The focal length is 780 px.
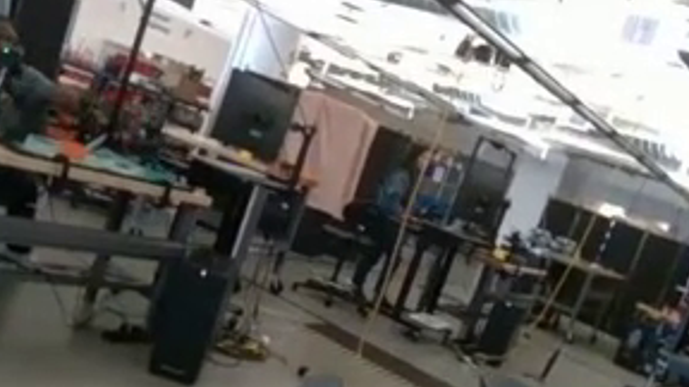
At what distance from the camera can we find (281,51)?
5928 millimetres

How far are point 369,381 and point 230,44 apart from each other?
2.669 metres

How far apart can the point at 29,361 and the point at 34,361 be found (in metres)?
0.025

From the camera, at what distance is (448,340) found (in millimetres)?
6187

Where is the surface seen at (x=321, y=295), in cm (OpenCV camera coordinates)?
(-19.5, 87.2, 654.5)

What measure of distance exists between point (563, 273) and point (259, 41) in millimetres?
2863

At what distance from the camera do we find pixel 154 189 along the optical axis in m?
3.859

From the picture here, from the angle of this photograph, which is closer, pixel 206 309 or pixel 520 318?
pixel 206 309

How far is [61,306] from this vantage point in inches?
168.09

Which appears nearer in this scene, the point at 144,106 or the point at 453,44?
the point at 144,106

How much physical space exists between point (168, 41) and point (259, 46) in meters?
0.663

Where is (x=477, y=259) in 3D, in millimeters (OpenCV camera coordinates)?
(1028, 518, 5998)

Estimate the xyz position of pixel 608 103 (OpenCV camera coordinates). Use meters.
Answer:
(1.929, -0.644, 5.746)

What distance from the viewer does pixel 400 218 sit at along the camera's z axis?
585.4cm

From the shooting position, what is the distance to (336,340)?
5470 millimetres

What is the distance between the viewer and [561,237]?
589.0cm

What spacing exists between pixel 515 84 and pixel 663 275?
70.27 inches

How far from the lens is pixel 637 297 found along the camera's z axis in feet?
18.645

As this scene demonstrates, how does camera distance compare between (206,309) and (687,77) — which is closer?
(206,309)

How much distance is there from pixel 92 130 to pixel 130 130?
214 mm

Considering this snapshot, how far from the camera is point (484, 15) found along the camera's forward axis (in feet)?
19.034

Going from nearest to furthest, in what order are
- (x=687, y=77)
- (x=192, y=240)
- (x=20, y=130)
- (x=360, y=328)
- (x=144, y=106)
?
1. (x=20, y=130)
2. (x=192, y=240)
3. (x=144, y=106)
4. (x=687, y=77)
5. (x=360, y=328)

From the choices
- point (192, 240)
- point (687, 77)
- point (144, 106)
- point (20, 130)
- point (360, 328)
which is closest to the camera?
point (20, 130)
